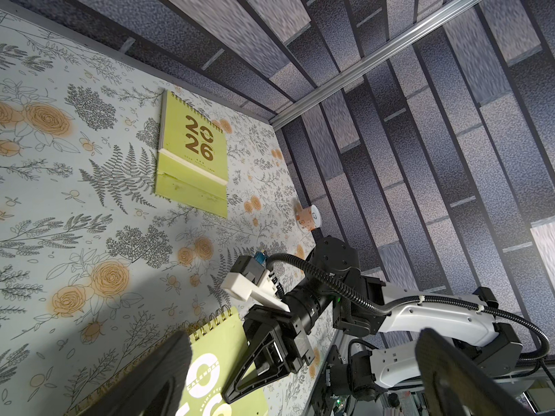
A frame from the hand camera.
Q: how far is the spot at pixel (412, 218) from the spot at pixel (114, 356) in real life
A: ~31.6 in
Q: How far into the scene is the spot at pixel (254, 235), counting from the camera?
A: ~22.3 in
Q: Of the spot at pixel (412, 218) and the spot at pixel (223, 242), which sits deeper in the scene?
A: the spot at pixel (412, 218)
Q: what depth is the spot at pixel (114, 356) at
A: ~11.1 in
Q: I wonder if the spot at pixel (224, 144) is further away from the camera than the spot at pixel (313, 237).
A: no
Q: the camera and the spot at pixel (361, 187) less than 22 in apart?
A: no
